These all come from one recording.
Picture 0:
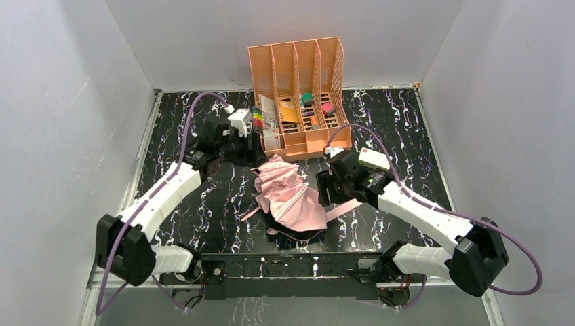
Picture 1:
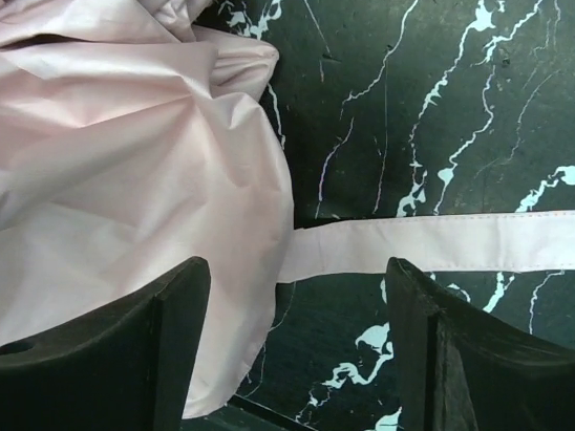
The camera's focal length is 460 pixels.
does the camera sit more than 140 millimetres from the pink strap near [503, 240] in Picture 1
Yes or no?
yes
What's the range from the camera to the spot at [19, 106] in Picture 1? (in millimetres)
~162 millimetres
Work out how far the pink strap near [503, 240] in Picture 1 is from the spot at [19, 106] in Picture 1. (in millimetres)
~210 millimetres
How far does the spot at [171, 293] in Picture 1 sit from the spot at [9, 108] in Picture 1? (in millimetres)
~101 millimetres
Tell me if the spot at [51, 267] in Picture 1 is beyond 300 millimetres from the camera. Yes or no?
no
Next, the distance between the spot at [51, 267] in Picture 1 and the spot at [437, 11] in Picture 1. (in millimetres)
~185 millimetres
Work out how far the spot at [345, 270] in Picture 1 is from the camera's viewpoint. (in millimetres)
~240 millimetres
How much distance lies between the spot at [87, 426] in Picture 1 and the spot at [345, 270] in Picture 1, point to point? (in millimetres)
~180 millimetres
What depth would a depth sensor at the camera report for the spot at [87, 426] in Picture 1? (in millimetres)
~71 millimetres
